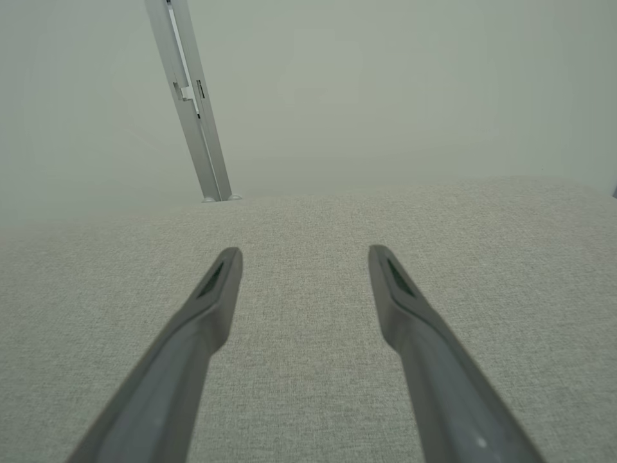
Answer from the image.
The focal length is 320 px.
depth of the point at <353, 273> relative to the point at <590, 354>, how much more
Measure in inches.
3.0 inches
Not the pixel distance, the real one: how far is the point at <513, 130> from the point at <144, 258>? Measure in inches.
29.4 inches
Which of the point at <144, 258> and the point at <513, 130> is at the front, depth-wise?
The point at <144, 258>
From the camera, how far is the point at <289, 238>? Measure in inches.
13.4 inches
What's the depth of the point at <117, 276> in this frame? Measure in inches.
12.1 inches
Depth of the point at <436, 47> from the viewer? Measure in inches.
23.9 inches
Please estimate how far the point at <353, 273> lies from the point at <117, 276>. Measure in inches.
9.1 inches
